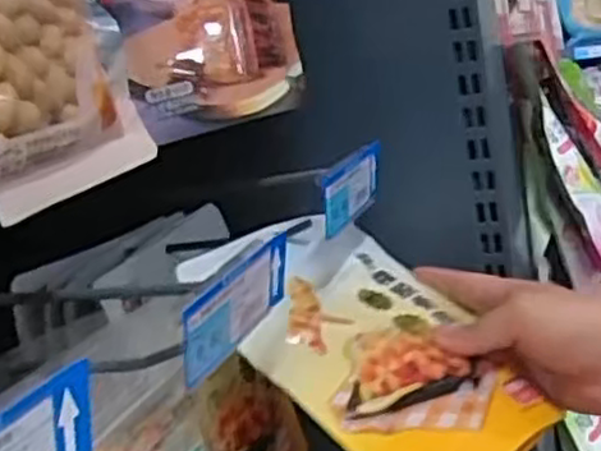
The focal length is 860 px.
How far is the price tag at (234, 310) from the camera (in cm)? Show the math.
Edge pixels: (286, 238), (183, 363)
Physical span ≈ 7.7 cm
Span in pixels = √((286 - 183)² + (363 - 238)²) = 162 px
Distance = focal length × physical span / span in pixels = 860 × 7.7 / 162 = 40.9 cm
